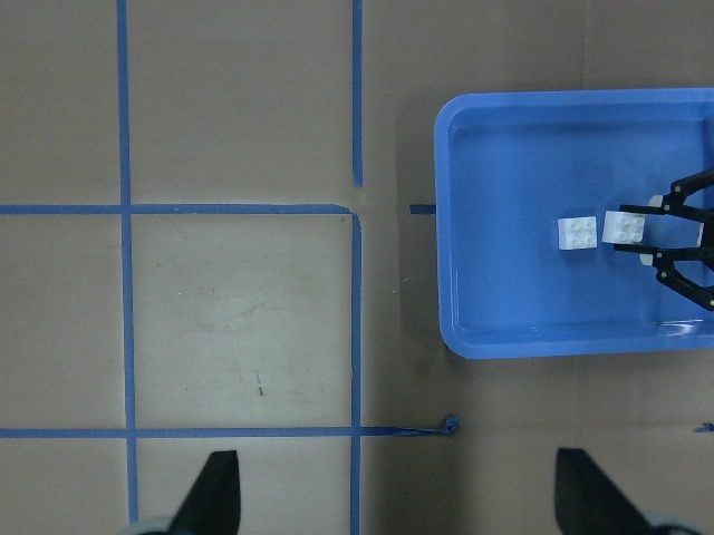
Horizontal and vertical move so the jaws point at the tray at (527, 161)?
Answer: 16.3 cm to the right, 13.0 cm up.
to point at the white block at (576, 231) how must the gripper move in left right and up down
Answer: 20.9 cm to the right, 5.7 cm up.
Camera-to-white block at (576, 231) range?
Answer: Around 52.8 cm.
